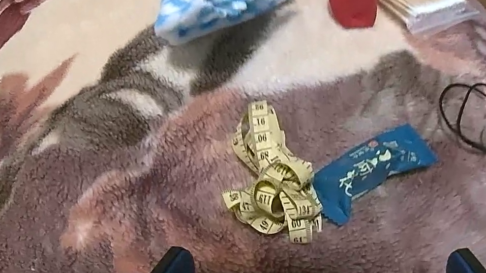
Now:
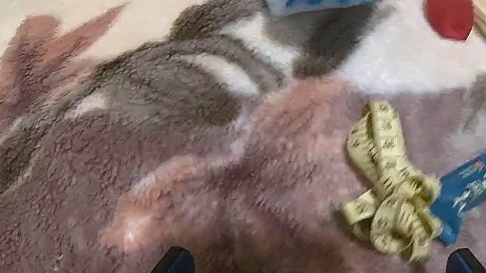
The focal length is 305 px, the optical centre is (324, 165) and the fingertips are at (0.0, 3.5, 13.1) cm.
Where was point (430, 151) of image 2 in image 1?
[323, 138]
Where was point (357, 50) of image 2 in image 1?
[249, 61]
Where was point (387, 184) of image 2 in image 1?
[261, 173]
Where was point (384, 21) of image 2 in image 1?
[281, 27]
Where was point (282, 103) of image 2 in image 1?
[180, 119]
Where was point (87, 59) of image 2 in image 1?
[46, 107]
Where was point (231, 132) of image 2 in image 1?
[142, 149]
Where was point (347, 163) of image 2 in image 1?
[238, 161]
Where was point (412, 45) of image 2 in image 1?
[309, 43]
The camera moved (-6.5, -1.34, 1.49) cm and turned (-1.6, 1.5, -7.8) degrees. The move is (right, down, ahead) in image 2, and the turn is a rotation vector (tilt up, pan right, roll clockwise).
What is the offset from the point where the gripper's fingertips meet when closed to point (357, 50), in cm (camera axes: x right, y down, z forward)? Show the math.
Match in image 1: (249, 61)
Lens distortion: small
Without the rotation = (249, 61) rotated by (1.6, -1.5, 7.8) degrees = (255, 41)
Parallax in x = 255 - 357 = -102 px
Pixels from centre = 255 - 324 = -69 px
Depth = (focal length · move right - pixels from centre · move ahead) / parallax = (305 · (-6.5) - (-69) · 1.49) / (-102) = (-1982.5 - (-102.81)) / (-102) = -1879.69 / (-102) = 18.4 cm
Right of the camera ≈ 2.1 cm
Down from the camera ≈ -7.4 cm
Offset = (right, down, depth) - fingertips = (2.1, -7.4, 18.4) - (0.0, 3.5, 13.1) = (2.1, -10.9, 5.3) cm
Is that point where the fingertips would close? no
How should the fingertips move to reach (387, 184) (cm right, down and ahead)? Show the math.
Match in image 1: (261, 173)
Lens distortion: small
Without the rotation = (261, 173) rotated by (1.6, -1.5, 7.8) degrees = (253, 155)
Parallax in x = 253 - 387 = -134 px
Pixels from centre = 253 - 324 = -71 px
Depth = (focal length · move right - pixels from centre · move ahead) / parallax = (305 · (-6.5) - (-71) · 1.49) / (-134) = (-1982.5 - (-105.79)) / (-134) = -1876.71 / (-134) = 14.0 cm
Right of the camera = (x - centre x) · depth / focal length = (387 - 324) · 14.0 / 305 = 2.9 cm
Down from the camera = (y - centre y) · depth / focal length = (184 - 165) · 14.0 / 305 = 0.9 cm
Offset = (right, down, depth) - fingertips = (2.9, 0.9, 14.0) - (0.0, 3.5, 13.1) = (2.9, -2.6, 0.9) cm
Is that point where the fingertips would close? no
